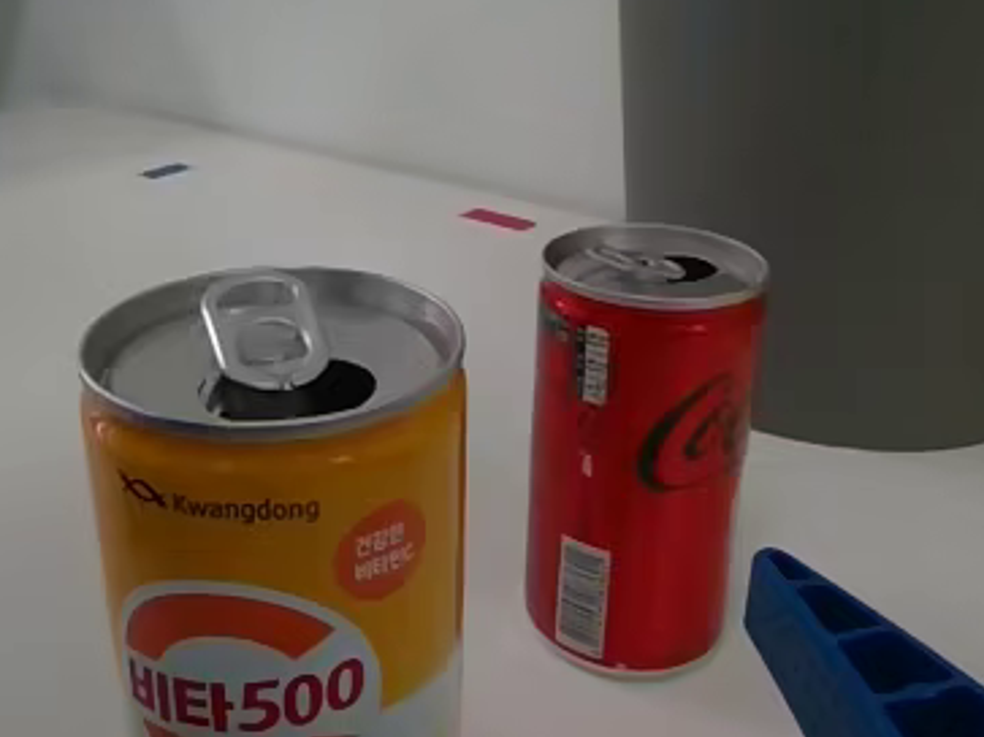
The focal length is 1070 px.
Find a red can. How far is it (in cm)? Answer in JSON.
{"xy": [643, 451], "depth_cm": 24.1}
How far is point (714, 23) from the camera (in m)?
0.347
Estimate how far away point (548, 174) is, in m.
0.661
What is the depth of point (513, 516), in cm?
33.8
